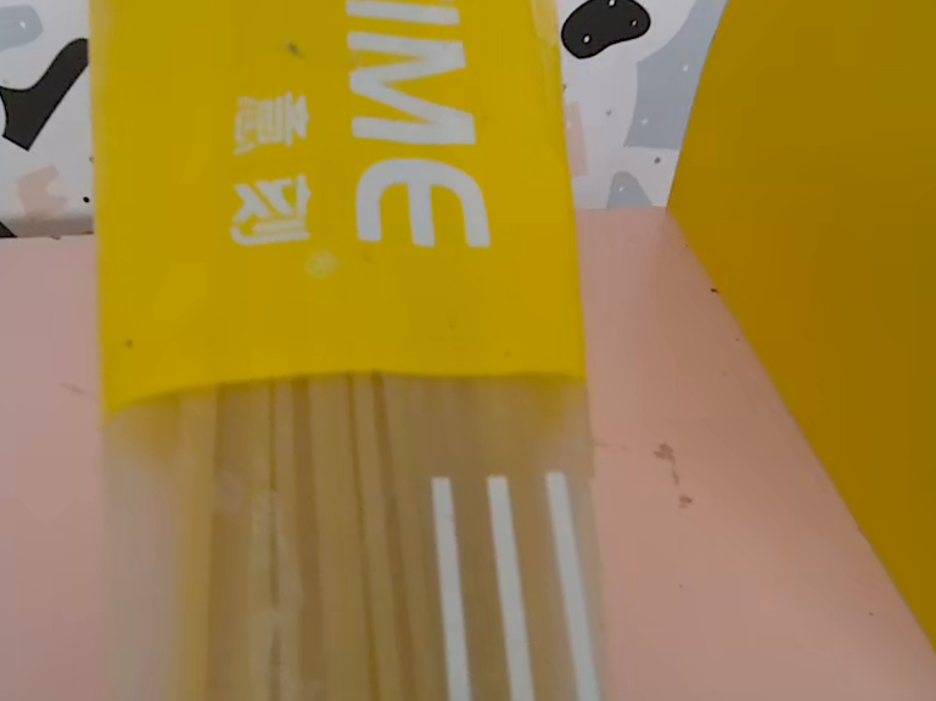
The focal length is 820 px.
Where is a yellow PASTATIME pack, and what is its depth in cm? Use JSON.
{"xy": [336, 213], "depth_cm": 8.8}
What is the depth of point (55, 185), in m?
0.400
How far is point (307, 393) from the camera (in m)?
0.079
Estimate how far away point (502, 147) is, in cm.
9.6
